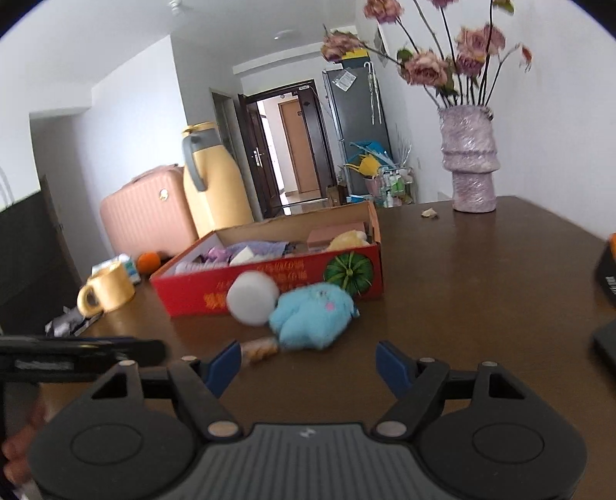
Estimate the camera's range to the ball at (252, 298).
1: 0.33 m
2: 0.54 m
Answer: 1
Which is the more distant of the yellow thermos at (216, 185) and the box at (300, 271)?
1: the yellow thermos
2: the box
Answer: 1
Range to the plush at (312, 314)?
1: 0.57 m
2: 1.17 m
3: 0.14 m
4: 0.28 m
Answer: 4
Is the orange at (148, 262) nearer the camera than the spot at pixel (266, 34), or is it the reverse?
1: the spot at pixel (266, 34)
2: the orange at (148, 262)
Answer: 2
Compare the spot at pixel (79, 164) with the spot at pixel (283, 100): which one is closer to the camera?
1: the spot at pixel (283, 100)
2: the spot at pixel (79, 164)
Answer: 2
Depth to the spot at pixel (200, 219), please.
1: 0.25 m
2: 0.40 m
3: 0.62 m
4: 0.98 m
Answer: 3
How far off is the spot at pixel (264, 159) from whoever took this picture?
1: 10.39 m
2: 6.79 m
3: 4.44 m
Answer: 3
